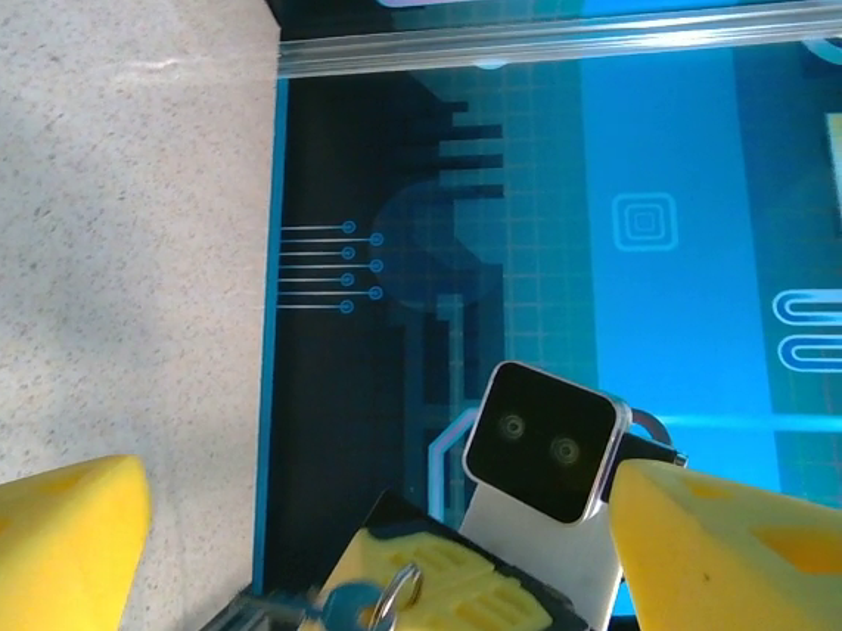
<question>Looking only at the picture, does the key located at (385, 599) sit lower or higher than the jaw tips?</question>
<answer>lower</answer>
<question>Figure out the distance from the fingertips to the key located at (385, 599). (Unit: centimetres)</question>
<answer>approximately 3.2 centimetres</answer>
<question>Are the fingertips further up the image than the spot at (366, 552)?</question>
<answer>yes</answer>
